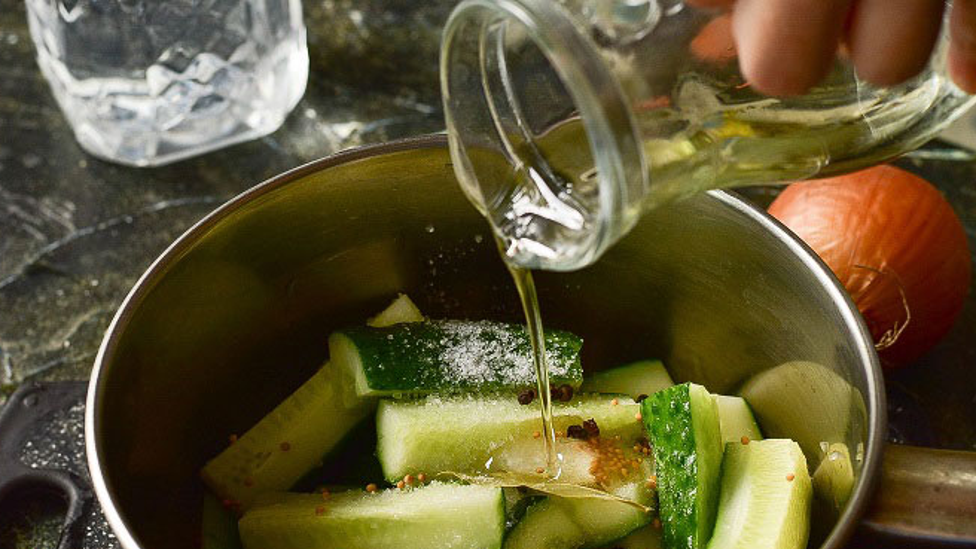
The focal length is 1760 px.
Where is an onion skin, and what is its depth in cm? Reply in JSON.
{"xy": [887, 252], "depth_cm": 53.3}
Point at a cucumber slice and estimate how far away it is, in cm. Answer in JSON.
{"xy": [375, 534], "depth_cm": 45.0}
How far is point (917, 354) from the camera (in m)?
0.546
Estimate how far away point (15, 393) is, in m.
0.526
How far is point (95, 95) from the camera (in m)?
0.625
